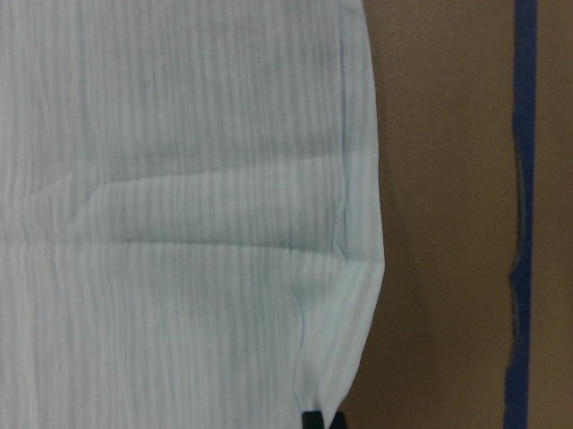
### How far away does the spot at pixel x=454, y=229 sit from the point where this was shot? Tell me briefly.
0.180 m from the camera.

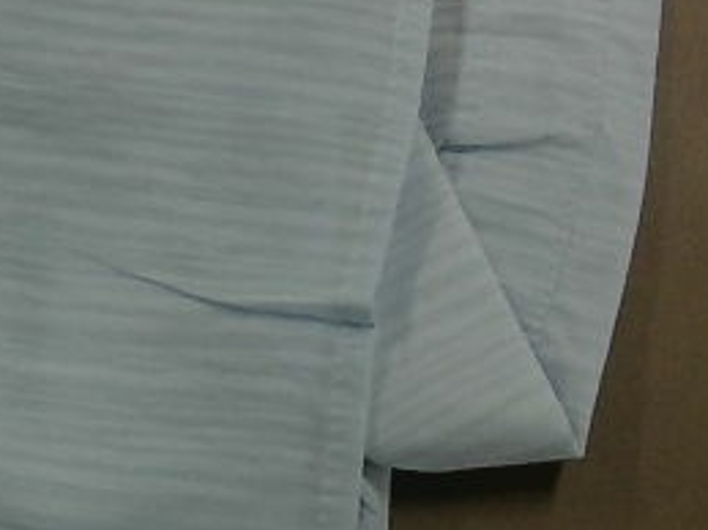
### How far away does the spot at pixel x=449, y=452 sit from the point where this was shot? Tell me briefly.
0.261 m from the camera.

